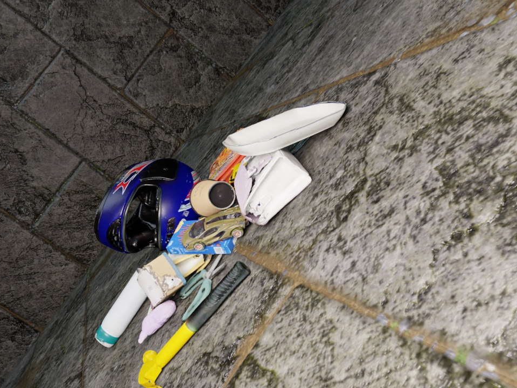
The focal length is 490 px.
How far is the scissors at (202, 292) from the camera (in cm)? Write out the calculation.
Edge pixels: (225, 265), (182, 316)
True span parallel to the image plane ≈ 13.9 cm
Span in the image = √((225 − 182)² + (316 − 265)²) = 67 px
Distance = focal length × true span ÷ span in the image = 490 × 13.9 ÷ 67 = 101.7 cm
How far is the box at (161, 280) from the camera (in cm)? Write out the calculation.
Edge pixels: (142, 289), (177, 266)
True span parallel to the image plane ≈ 9.4 cm
Span in the image = √((177 − 142)² + (289 − 266)²) = 42 px
Distance = focal length × true span ÷ span in the image = 490 × 9.4 ÷ 42 = 109.7 cm
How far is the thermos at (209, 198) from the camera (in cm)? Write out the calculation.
Edge pixels: (189, 197), (235, 197)
True span parallel to the image plane ≈ 10.5 cm
Span in the image = 235 − 189 = 46 px
Distance = focal length × true span ÷ span in the image = 490 × 10.5 ÷ 46 = 111.8 cm
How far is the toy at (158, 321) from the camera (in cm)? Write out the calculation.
Edge pixels: (175, 303), (138, 341)
True span parallel to the image plane ≈ 11.7 cm
Span in the image = √((175 − 138)² + (341 − 303)²) = 53 px
Distance = focal length × true span ÷ span in the image = 490 × 11.7 ÷ 53 = 108.2 cm
